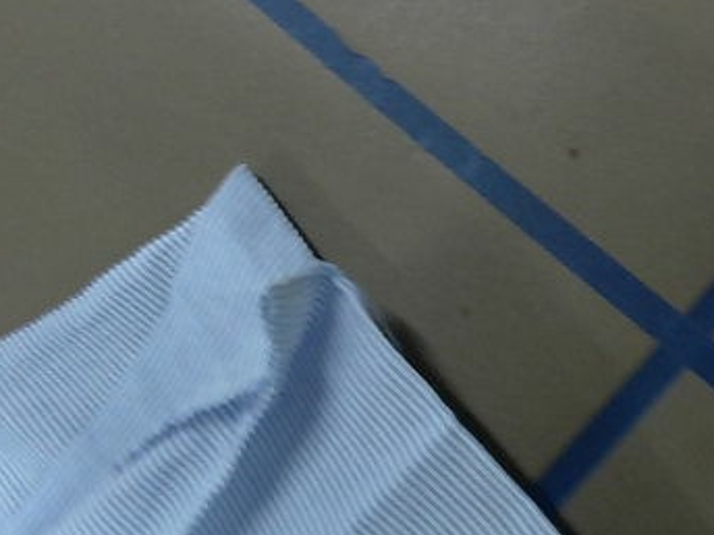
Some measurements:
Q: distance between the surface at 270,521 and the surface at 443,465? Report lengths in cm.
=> 5.7 centimeters
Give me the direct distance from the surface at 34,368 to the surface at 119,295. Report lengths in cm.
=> 4.2 centimeters
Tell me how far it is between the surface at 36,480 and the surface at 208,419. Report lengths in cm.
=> 7.0 centimeters
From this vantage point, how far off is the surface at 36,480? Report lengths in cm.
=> 32.0 centimeters
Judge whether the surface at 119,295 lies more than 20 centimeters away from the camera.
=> yes
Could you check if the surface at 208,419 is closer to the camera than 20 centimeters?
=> no
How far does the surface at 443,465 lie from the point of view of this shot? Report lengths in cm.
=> 26.5 centimeters
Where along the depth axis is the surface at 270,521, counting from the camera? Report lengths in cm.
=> 28.5 centimeters
